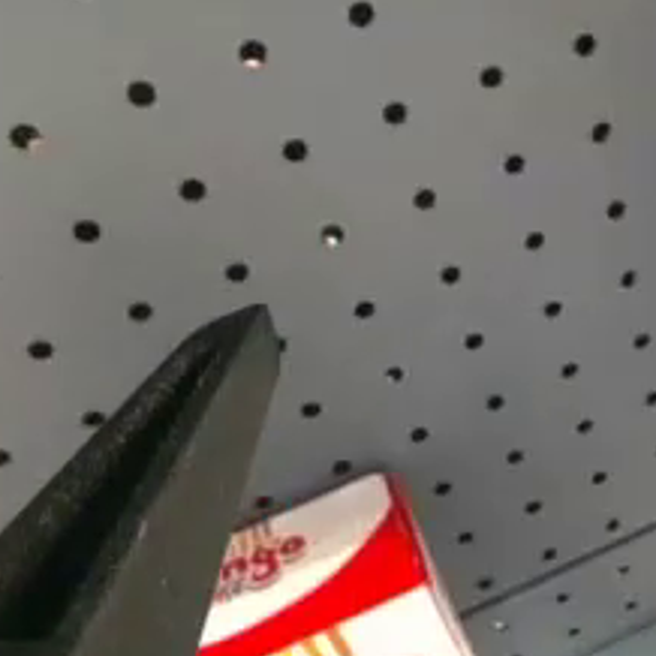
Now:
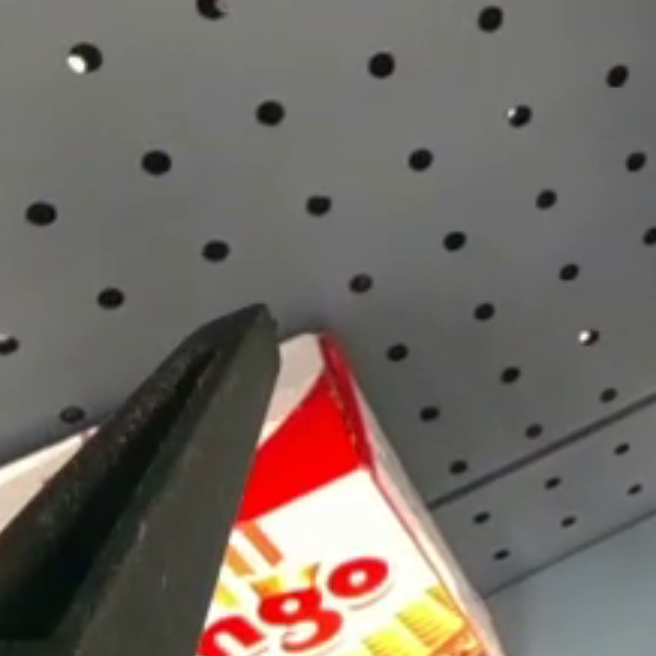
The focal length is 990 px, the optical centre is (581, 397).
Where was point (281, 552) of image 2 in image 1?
[353, 652]
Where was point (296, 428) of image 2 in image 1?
[370, 552]
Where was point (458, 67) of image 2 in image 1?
[508, 276]
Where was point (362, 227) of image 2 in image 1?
[423, 390]
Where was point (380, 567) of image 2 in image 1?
out of view
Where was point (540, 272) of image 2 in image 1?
[561, 426]
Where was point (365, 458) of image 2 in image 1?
[424, 577]
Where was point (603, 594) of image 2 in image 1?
out of view
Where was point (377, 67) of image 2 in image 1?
[447, 277]
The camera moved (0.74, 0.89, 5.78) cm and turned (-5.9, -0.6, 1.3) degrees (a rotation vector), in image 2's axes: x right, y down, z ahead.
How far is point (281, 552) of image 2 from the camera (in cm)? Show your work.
Same point in image 1: (353, 652)
Lens distortion: small
Without the rotation = (353, 652) rotated by (5.9, 0.6, -1.3) degrees = (373, 550)
Shift in x = 373 - 281 = 92 px
Pixels from centre = 373 - 581 = -208 px
Depth = (focal length * move right - pixels from centre * move ahead) / shift = (990 * 0.74 - (-208) * 5.78) / 92 = (732.6 - (-1202.24)) / 92 = 1934.84 / 92 = 21.0 cm
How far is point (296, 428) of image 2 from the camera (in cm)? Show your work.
Same point in image 1: (370, 552)
Lens distortion: small
Without the rotation = (370, 552) rotated by (5.9, 0.6, -1.3) degrees = (385, 453)
Shift in x = 385 - 296 = 89 px
Pixels from centre = 385 - 581 = -196 px
Depth = (focal length * move right - pixels from centre * move ahead) / shift = (990 * 0.74 - (-196) * 5.78) / 89 = (732.6 - (-1132.88)) / 89 = 1865.48 / 89 = 21.0 cm
